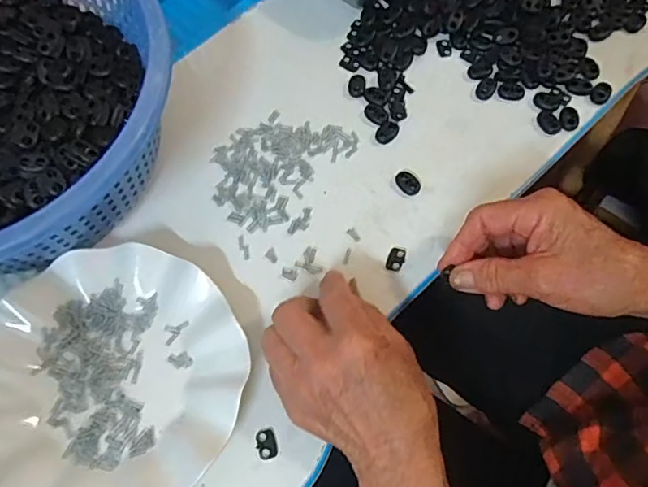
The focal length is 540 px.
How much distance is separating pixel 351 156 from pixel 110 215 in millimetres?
190

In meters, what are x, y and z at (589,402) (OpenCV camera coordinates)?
(0.212, 0.127, 0.434)

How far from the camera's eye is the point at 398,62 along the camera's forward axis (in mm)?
471

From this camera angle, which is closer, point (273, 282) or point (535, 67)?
point (273, 282)

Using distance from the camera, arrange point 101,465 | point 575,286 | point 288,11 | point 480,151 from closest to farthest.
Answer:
point 575,286 → point 101,465 → point 480,151 → point 288,11

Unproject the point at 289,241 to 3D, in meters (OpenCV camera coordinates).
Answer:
(-0.026, -0.001, 0.416)

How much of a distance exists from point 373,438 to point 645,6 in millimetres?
466

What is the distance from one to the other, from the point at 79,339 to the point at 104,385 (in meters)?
0.039

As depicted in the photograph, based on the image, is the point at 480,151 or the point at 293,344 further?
the point at 480,151

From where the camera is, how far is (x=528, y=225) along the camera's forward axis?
33.3 cm

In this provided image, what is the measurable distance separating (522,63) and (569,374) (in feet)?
0.861

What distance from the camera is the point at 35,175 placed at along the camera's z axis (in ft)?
1.203

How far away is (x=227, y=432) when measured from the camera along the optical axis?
34.2 centimetres

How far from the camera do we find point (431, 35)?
1.582 ft

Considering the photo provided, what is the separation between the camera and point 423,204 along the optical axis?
1.395ft

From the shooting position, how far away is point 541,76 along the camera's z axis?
46.2 centimetres

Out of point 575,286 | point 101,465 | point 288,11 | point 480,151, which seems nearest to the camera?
point 575,286

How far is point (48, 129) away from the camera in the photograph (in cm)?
37.9

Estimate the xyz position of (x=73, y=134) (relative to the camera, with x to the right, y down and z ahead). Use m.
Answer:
(-0.173, -0.075, 0.375)

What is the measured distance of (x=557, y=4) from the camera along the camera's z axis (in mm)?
497

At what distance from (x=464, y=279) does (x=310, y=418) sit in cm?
13.4

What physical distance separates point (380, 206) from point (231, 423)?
193 millimetres

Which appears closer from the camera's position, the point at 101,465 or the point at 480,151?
the point at 101,465
